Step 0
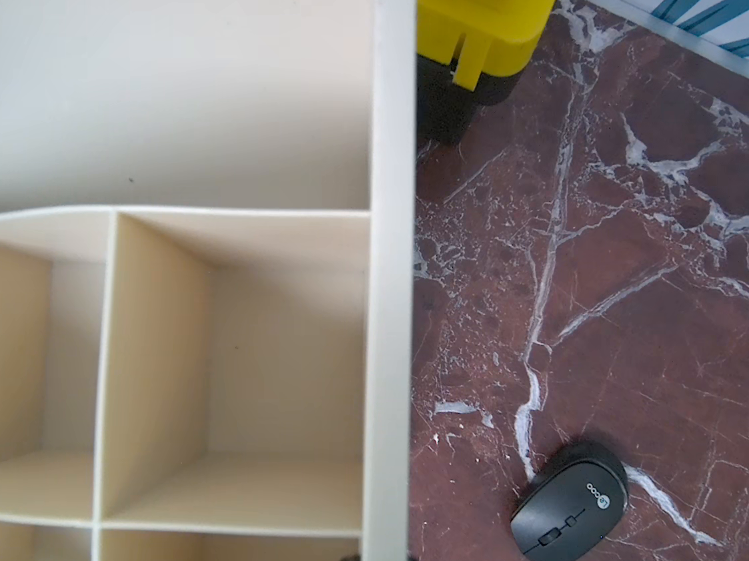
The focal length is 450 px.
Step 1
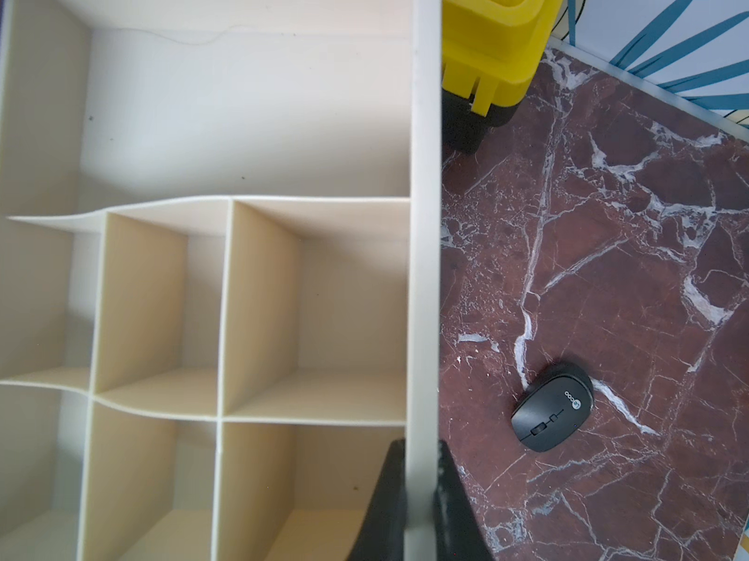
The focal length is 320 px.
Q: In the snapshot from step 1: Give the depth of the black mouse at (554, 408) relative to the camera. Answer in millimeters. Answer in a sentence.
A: It's roughly 334 millimetres from the lens.
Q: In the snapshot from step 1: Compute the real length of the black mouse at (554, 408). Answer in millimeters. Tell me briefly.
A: 102 millimetres, roughly.
